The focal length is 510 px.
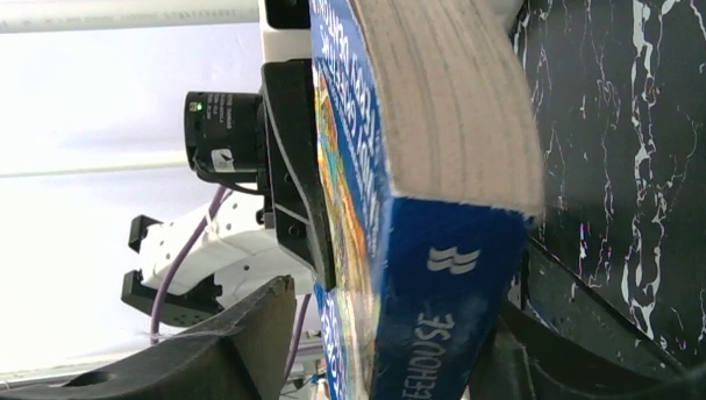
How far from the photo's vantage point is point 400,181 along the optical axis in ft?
0.245

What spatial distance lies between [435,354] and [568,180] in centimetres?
33.0

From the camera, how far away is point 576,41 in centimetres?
35.5

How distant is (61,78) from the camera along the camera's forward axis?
85.6cm

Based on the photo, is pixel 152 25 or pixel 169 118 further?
pixel 169 118

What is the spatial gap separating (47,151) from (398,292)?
0.949 m

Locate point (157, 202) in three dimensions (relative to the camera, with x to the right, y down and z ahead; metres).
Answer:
(-0.334, 0.006, 0.903)

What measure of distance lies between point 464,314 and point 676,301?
0.227 metres

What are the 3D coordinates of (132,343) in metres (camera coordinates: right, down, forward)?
(-0.411, 0.270, 0.971)

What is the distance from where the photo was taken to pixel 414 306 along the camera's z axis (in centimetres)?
9.1

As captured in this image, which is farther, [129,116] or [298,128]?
[129,116]

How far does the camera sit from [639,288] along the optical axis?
0.957 ft

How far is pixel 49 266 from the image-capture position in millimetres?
935

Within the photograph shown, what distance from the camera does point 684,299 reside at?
247mm

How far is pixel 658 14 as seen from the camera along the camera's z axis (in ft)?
0.831

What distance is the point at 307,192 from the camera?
24.6 cm

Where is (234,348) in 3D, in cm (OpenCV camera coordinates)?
(-2.2, 2.8, 9.6)

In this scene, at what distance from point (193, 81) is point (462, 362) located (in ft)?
2.741

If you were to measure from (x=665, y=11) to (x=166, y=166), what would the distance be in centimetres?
79.7

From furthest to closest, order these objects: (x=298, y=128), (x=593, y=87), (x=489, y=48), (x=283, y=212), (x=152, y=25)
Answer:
(x=152, y=25)
(x=593, y=87)
(x=283, y=212)
(x=298, y=128)
(x=489, y=48)

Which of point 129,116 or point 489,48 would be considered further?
point 129,116

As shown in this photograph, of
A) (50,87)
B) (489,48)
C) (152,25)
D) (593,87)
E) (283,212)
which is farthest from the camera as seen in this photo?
(50,87)

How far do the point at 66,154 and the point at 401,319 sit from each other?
92.9 centimetres
